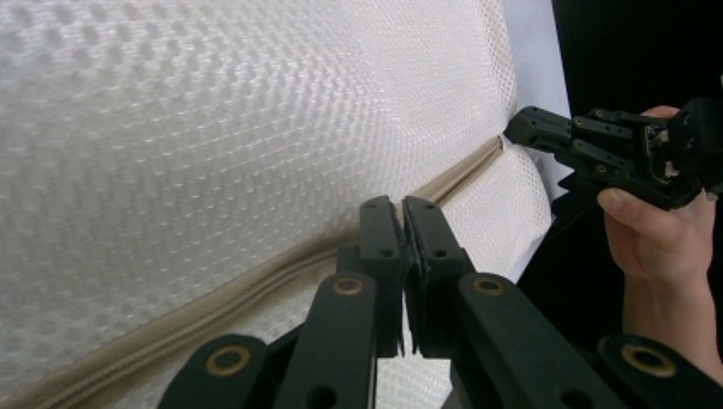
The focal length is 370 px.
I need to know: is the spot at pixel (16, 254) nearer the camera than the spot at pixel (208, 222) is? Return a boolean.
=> True
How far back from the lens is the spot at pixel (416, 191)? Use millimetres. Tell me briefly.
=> The spot at pixel (416, 191) sits 176 mm from the camera.
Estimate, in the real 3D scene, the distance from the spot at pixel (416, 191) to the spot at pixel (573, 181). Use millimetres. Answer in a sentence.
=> Measured in 3D, the distance from the spot at pixel (416, 191) to the spot at pixel (573, 181) is 170 mm.
